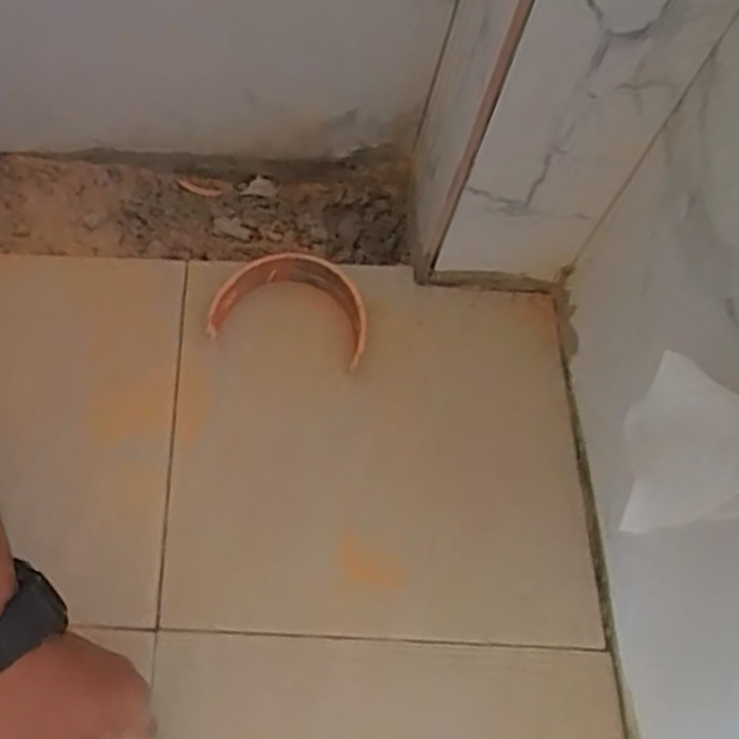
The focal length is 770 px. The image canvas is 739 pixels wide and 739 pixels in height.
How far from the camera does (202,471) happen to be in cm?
54.0

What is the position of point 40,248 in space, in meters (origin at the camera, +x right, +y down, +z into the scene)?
(-0.281, -0.104, 0.624)

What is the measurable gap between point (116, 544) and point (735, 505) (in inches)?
14.13

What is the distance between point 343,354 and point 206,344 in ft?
0.341

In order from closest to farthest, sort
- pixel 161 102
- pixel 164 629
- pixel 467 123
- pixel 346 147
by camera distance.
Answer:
pixel 164 629 → pixel 467 123 → pixel 161 102 → pixel 346 147

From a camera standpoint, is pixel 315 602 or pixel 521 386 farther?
pixel 521 386

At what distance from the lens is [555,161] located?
0.523 meters

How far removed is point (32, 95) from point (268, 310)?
0.245 m

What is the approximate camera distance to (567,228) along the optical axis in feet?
1.888

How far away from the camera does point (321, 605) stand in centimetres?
50.7

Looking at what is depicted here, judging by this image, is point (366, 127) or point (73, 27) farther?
point (366, 127)

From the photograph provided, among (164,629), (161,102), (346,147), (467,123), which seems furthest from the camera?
(346,147)

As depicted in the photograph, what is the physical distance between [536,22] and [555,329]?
239mm

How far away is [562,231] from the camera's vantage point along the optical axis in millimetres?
579

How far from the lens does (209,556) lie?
1.681ft

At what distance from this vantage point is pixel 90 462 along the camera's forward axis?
20.34 inches

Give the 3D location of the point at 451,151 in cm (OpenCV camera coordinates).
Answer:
(5.1, -14.8, 56.4)

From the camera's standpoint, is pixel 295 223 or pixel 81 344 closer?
pixel 81 344

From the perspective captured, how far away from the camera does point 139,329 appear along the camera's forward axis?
570mm

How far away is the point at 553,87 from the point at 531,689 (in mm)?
364

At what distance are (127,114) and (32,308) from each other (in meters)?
0.173

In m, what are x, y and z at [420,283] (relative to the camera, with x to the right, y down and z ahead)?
(0.035, -0.066, 0.629)

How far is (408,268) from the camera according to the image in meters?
0.637
